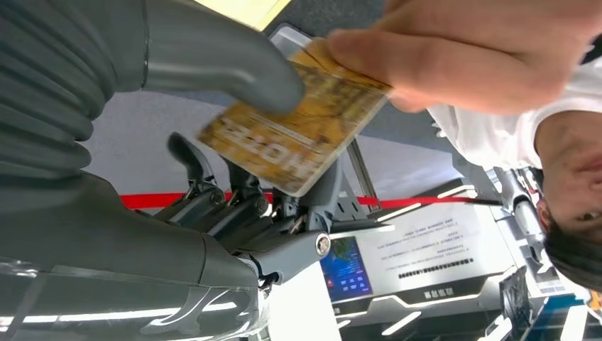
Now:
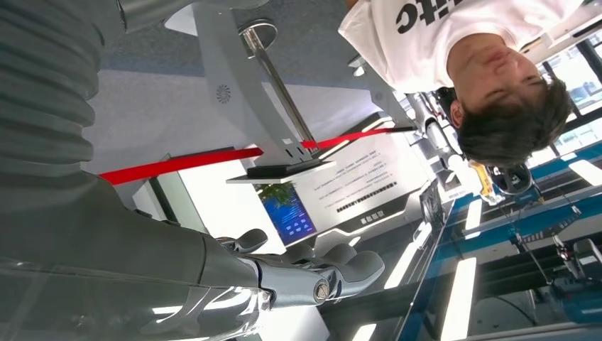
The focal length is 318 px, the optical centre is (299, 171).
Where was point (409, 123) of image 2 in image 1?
[495, 197]
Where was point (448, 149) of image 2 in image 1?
[541, 237]
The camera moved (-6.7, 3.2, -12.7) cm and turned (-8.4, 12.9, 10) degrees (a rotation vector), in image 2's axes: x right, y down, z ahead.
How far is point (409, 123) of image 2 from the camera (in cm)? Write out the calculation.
Same point in image 1: (495, 197)
Lens distortion: small
Corrected for the turn = (495, 197) rotated by (8.4, -12.9, -10) degrees = (405, 125)
Parallax in x = 405 - 409 = -4 px, too small to triangulate
Depth by eye ≈ 327.4 cm
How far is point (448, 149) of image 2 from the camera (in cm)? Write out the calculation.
Same point in image 1: (541, 237)
Lens distortion: small
Corrected for the turn = (541, 237) rotated by (8.4, -12.9, -10) degrees = (444, 153)
Parallax in x = 444 - 448 = -4 px, too small to triangulate
Depth by eye ≈ 178.3 cm
